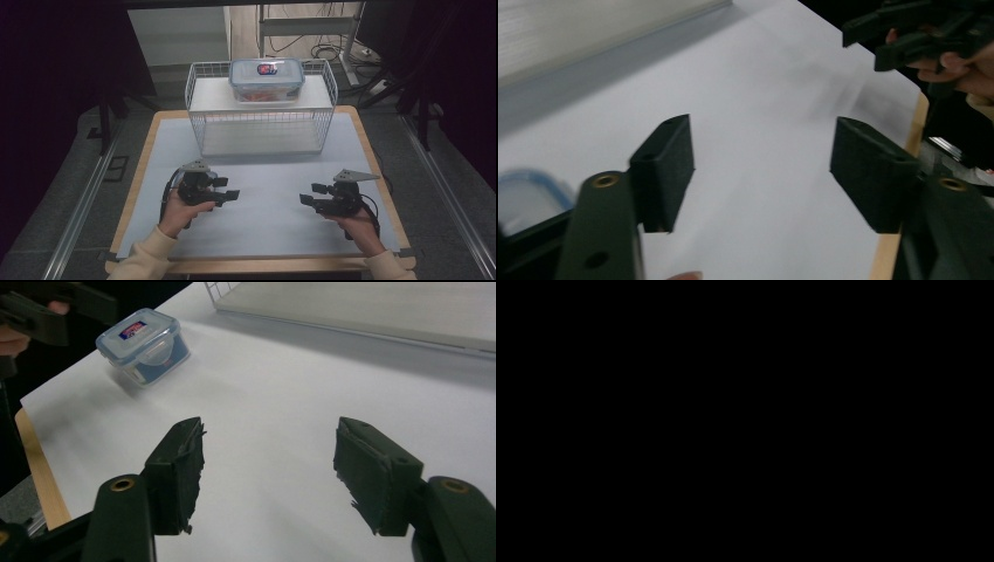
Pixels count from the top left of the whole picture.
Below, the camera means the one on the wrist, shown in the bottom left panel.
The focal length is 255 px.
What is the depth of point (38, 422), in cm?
35.7
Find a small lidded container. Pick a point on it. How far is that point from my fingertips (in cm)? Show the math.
Where the fingertips would meet: at (267, 441), depth ≈ 11.2 cm
Small lidded container: at (144, 346), depth ≈ 29.6 cm
Ahead = object depth - fingertip depth = 29.6 - 11.2 = 18.4 cm
Right of the fingertips ≈ -12.9 cm
Down from the fingertips ≈ -9.7 cm
Straight-line distance = √(ahead² + right² + down²) = √(18.4² + (-12.9)² + (-9.7)²) = 24.5 cm
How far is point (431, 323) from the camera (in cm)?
22.6
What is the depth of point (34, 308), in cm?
17.4
